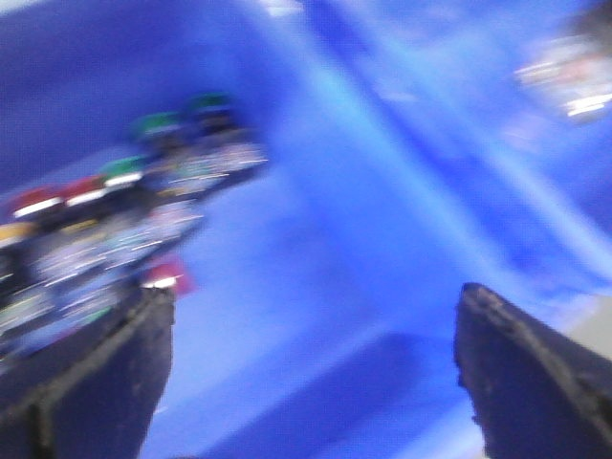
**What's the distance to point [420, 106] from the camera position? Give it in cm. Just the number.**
30.3

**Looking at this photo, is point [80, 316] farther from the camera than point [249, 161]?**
No

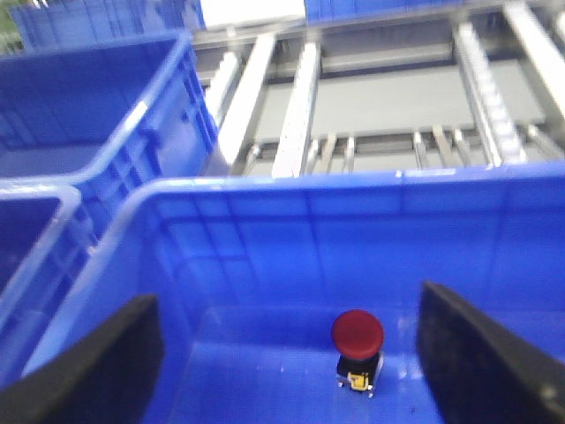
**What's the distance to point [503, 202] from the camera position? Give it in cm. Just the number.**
29.8

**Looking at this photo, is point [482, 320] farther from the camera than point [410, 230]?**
No

